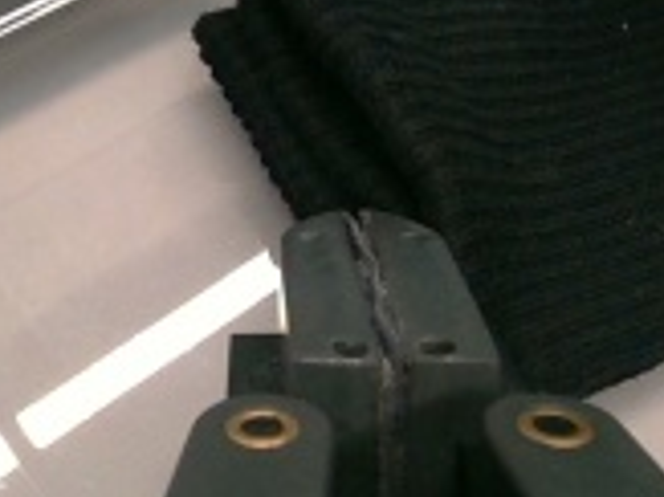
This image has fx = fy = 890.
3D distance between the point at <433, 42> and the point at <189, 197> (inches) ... 1.7
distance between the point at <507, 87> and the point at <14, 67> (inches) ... 3.0
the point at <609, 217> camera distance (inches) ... 4.8
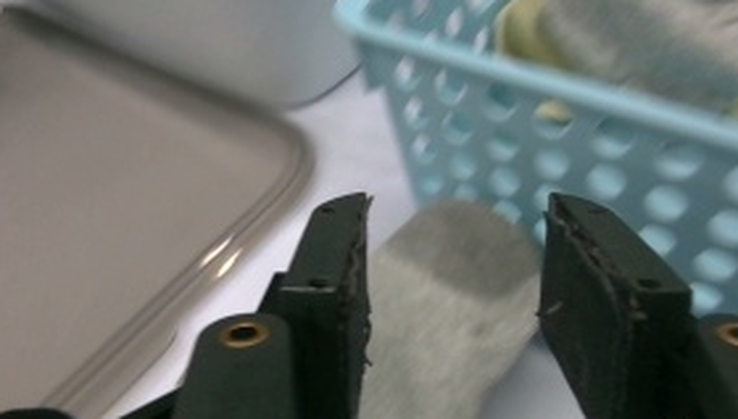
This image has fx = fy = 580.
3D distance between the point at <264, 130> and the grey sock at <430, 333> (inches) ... 5.3
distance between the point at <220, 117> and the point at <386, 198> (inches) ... 4.0
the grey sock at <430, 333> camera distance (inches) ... 6.8
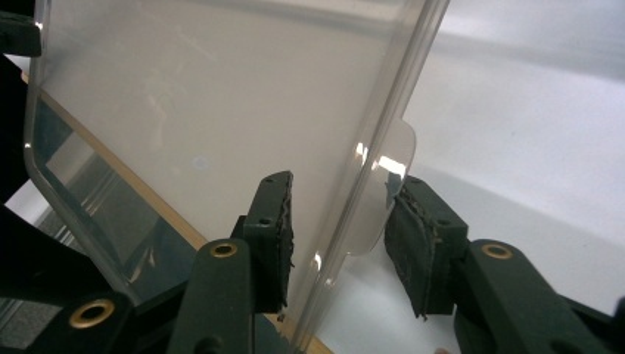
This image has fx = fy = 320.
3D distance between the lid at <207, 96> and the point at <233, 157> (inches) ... 2.0
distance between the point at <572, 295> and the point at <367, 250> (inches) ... 2.3
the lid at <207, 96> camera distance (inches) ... 7.4
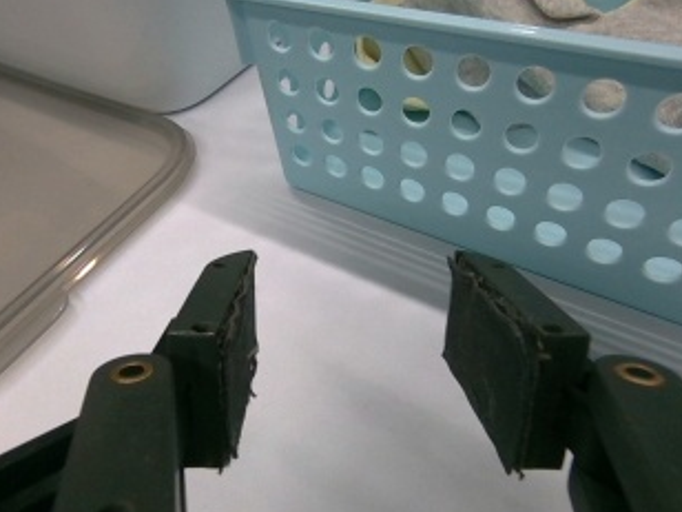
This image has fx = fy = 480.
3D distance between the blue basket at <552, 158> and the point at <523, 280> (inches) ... 2.2
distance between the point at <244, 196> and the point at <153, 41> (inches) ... 3.4
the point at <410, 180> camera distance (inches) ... 6.3
